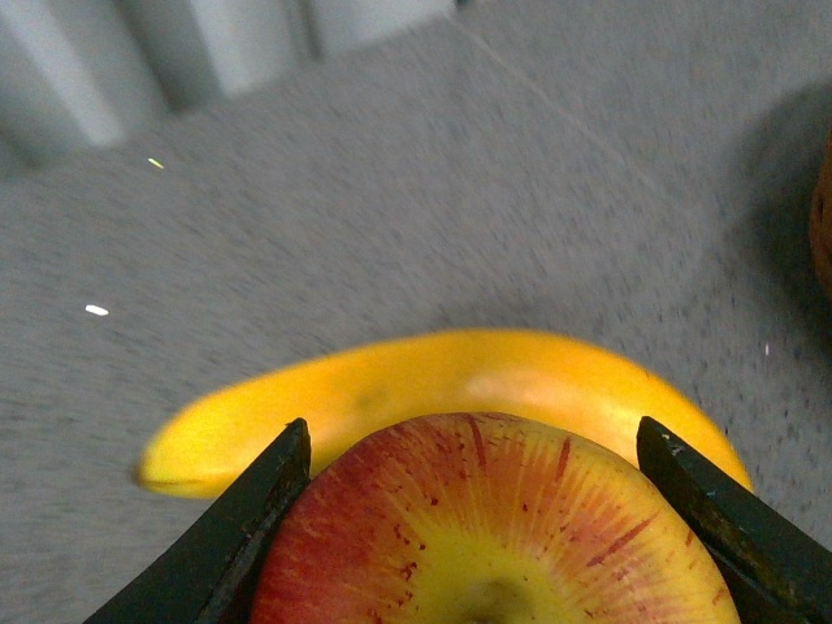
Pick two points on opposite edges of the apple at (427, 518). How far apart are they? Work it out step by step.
Real span: about 5.2 cm
Opposite edges: (286, 518), (679, 518)
Span in the image = 679 - 286 = 393 px
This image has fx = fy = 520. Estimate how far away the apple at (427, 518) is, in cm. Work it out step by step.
Distance = focal length * real span / span in the image = 520 * 5.2 / 393 = 6.9 cm
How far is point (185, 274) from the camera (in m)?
0.208
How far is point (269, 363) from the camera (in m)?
0.187
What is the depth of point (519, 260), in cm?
20.7
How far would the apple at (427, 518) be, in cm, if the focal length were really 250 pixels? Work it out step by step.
Distance = focal length * real span / span in the image = 250 * 5.2 / 393 = 3.3 cm
